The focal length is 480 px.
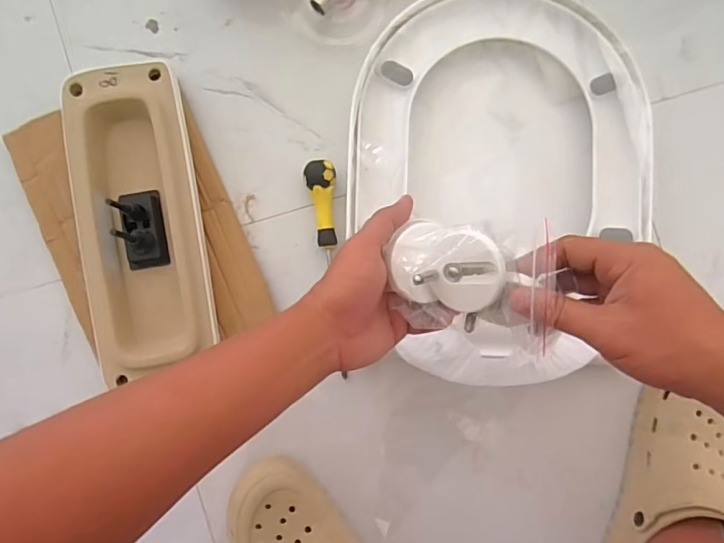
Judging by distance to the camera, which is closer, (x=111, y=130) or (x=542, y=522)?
(x=111, y=130)

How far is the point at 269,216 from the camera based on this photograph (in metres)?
0.55

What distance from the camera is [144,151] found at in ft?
1.63

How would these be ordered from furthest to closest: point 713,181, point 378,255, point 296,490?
point 713,181, point 296,490, point 378,255

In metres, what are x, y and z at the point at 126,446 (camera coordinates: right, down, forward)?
(-0.121, 0.090, 0.243)

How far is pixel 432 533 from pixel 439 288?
335 mm

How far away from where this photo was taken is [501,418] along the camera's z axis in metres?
0.55

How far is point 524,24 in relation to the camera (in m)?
0.54

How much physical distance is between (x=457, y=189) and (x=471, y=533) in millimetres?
389

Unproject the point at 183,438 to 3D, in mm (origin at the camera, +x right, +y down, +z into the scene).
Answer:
(-100, 94, 264)

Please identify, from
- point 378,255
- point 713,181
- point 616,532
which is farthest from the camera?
point 713,181

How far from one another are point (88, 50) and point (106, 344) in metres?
0.32

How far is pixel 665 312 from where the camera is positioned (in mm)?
276

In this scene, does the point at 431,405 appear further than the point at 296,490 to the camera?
Yes

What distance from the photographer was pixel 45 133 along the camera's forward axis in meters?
0.51

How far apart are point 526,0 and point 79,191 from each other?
1.666 ft

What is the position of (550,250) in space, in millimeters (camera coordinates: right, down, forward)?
(126, -14, 328)

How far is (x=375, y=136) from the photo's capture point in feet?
1.72

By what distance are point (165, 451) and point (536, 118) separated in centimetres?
48.9

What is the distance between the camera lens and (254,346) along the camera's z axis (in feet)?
0.96

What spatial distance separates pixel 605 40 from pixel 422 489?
53.3 centimetres

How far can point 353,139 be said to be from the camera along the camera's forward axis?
52.2 cm
